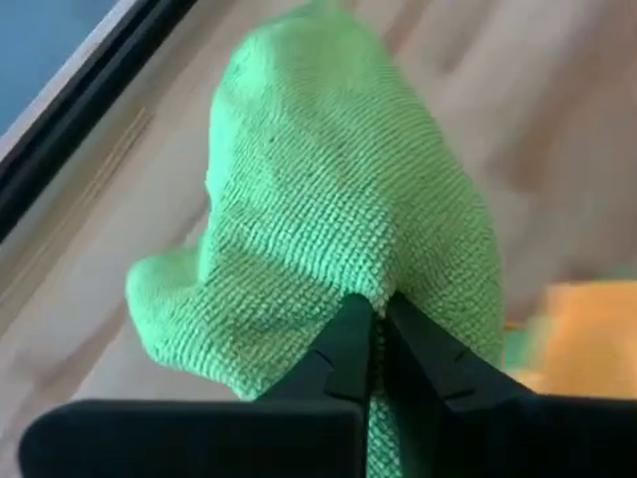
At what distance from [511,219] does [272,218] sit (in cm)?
22.1

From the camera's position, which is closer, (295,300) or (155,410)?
(155,410)

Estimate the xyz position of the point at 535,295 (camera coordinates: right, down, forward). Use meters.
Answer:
(0.145, 0.038, 0.279)

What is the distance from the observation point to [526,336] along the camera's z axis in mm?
242

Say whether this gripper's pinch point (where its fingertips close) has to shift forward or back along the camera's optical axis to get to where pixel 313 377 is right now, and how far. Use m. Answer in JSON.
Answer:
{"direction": "back", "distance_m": 0.044}

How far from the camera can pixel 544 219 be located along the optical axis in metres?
0.288

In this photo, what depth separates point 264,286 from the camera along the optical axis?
0.377 ft

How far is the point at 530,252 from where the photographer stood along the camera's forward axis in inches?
11.17

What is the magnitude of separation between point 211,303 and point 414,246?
5.5cm

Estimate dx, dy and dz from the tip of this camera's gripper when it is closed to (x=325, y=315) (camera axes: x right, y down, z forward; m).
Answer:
(-0.013, -0.001, 0.001)

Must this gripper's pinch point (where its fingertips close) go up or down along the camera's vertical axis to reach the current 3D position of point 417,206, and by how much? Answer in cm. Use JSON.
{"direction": "up", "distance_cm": 2.9}

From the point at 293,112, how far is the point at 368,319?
0.235 feet

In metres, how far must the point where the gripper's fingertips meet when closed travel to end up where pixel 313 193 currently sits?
0.037

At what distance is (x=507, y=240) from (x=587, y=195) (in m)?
0.068

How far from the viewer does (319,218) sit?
0.373 feet

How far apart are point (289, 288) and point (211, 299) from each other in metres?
0.021

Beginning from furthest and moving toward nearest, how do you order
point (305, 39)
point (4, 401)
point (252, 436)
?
point (4, 401), point (305, 39), point (252, 436)

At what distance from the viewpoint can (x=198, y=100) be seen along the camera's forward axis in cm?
29.7

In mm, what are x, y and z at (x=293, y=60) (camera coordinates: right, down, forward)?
(-8, -58, 140)

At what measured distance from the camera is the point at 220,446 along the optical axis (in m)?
0.035

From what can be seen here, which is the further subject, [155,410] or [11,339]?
[11,339]

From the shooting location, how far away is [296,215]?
0.384 ft

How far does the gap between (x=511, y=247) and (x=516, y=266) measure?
0.042 feet

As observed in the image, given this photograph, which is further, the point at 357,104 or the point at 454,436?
the point at 357,104

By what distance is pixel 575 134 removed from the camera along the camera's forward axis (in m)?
0.298

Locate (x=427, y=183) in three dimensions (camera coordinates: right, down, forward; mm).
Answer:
(31, -15, 118)

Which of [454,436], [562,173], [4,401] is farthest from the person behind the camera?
[562,173]
